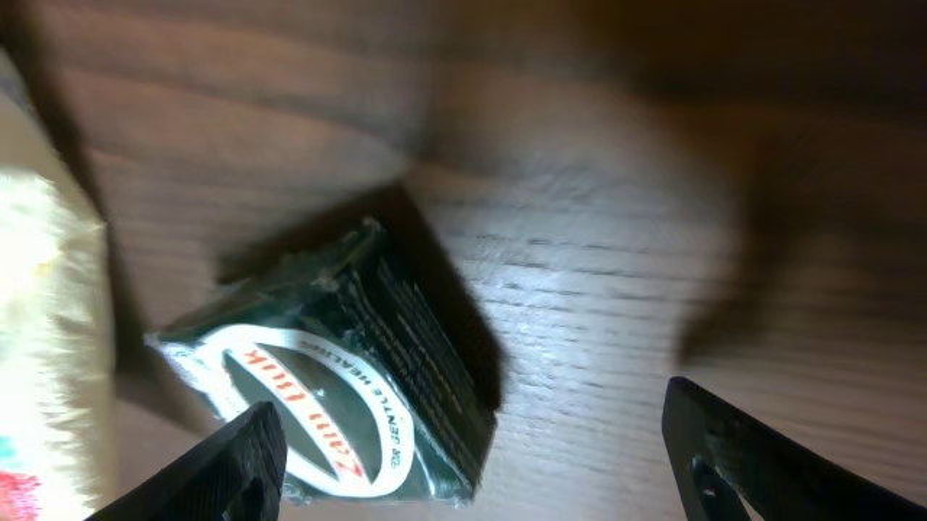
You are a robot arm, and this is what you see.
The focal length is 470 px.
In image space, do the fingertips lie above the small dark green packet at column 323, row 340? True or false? false
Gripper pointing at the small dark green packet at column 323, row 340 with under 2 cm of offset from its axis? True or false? false
